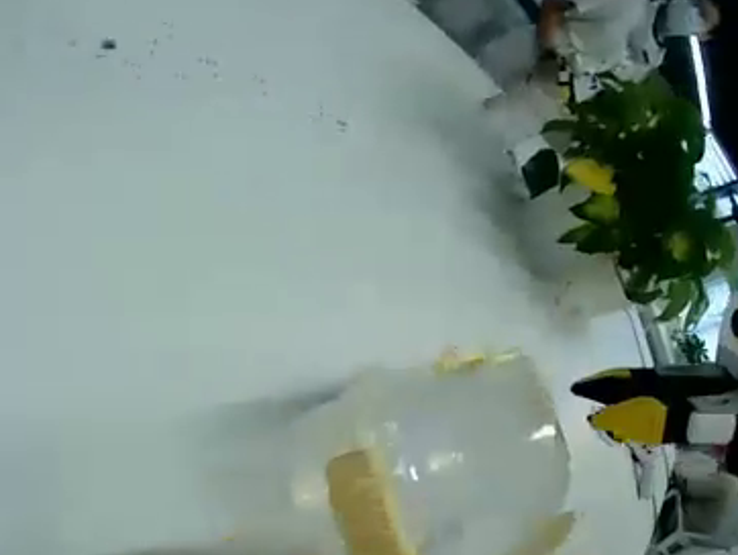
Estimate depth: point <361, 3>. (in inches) approx. 20.8 inches
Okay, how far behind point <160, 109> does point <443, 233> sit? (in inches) approx. 7.3 inches
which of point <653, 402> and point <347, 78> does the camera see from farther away point <347, 78>
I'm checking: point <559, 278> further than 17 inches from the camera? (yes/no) yes
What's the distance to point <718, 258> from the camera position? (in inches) approx. 16.1 inches
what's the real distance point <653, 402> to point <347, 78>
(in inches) approx. 14.9 inches
